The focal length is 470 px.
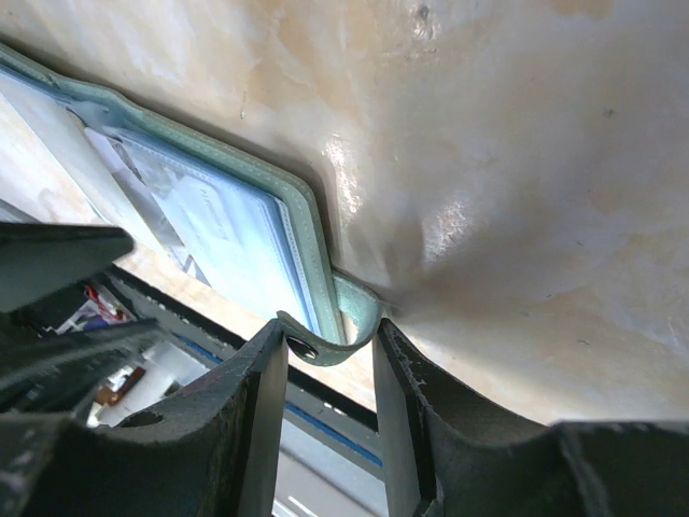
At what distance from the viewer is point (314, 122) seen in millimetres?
97

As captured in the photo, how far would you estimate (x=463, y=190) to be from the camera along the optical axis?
87mm

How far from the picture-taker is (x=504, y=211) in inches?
3.33

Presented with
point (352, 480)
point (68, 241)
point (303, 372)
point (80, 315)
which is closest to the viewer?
point (68, 241)

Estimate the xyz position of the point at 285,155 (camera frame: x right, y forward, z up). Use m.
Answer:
(-0.014, 0.113, 0.025)

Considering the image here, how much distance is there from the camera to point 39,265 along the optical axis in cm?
16.4

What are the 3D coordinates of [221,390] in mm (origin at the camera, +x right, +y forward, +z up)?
(-23, 87, -25)

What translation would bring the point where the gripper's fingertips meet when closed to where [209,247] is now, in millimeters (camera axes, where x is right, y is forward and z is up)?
(-44, 19, 26)

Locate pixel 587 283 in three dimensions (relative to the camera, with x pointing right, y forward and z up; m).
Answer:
(0.045, 0.086, -0.005)

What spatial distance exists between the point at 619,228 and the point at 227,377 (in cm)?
7.6

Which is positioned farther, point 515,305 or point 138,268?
point 138,268

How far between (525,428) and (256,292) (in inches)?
5.01

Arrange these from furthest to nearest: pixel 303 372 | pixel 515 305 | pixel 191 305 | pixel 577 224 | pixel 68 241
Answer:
1. pixel 191 305
2. pixel 303 372
3. pixel 68 241
4. pixel 515 305
5. pixel 577 224

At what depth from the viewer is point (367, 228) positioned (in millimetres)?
116

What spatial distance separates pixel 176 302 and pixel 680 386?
1.106 ft

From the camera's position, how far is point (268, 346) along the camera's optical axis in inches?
4.47

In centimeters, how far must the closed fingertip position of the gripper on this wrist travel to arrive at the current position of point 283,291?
2.3

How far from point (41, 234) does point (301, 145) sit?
10.7 centimetres

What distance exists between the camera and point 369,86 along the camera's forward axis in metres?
0.081

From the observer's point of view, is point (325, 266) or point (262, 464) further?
point (325, 266)

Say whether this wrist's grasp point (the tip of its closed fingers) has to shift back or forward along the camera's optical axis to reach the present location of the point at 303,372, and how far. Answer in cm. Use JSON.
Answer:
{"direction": "forward", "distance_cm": 14.3}

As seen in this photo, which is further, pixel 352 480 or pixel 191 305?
pixel 352 480

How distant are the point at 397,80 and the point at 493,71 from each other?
17 mm

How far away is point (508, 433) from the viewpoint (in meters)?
0.064

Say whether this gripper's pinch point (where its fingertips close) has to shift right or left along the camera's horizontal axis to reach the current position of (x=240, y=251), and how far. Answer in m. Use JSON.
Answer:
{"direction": "left", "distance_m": 0.030}

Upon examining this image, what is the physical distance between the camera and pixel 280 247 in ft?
0.446

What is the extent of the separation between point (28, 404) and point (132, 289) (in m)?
0.288
